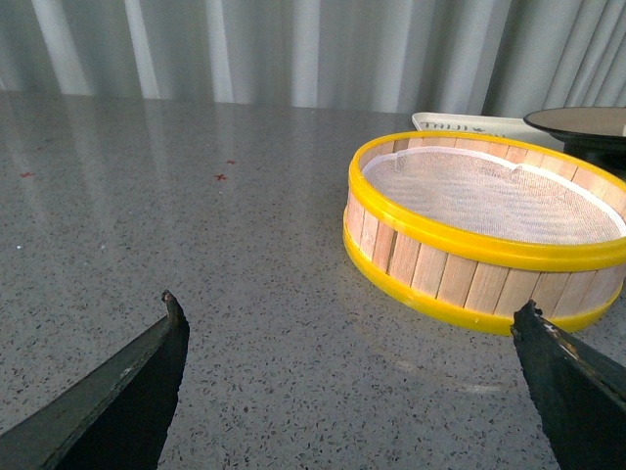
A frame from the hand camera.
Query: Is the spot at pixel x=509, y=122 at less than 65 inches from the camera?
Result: Yes.
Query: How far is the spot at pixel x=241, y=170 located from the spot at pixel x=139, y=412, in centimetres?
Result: About 40.3 centimetres apart.
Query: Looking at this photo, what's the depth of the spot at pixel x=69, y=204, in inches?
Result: Somewhere near 14.7 inches.
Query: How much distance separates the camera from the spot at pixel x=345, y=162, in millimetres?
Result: 499 millimetres, roughly.
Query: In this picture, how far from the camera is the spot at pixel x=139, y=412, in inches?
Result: Approximately 3.0 inches.
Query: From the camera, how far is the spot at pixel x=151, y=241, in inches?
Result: Looks like 12.7 inches.
